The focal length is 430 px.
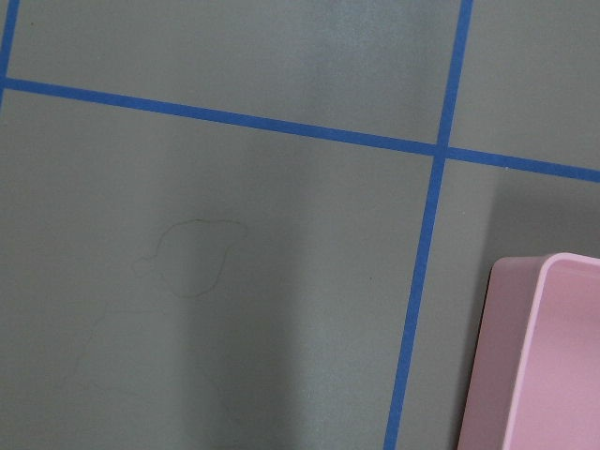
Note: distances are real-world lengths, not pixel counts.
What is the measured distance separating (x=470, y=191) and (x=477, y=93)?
0.085m

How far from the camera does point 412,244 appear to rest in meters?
0.375

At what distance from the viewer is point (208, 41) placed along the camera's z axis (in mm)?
385

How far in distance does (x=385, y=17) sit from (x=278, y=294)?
0.260m

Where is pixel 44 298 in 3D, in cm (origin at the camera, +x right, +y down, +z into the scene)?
(-23.3, 6.8, 39.2)

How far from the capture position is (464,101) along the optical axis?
0.373 meters

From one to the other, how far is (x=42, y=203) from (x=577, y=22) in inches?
19.51

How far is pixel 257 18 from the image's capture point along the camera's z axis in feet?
1.257

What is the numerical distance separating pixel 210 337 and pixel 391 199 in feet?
0.658

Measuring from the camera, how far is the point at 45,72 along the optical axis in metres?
0.393

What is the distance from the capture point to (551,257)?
0.267m

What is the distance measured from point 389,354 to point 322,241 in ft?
0.373

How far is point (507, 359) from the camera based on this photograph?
11.58 inches

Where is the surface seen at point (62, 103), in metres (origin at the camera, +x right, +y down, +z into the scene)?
(-0.217, -0.109, 0.392)

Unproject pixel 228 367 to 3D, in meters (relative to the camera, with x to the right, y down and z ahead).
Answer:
(-0.064, 0.127, 0.383)

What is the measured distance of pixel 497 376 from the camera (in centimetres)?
30.6

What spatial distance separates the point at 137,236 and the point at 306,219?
0.152 meters

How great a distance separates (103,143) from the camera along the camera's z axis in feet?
1.280
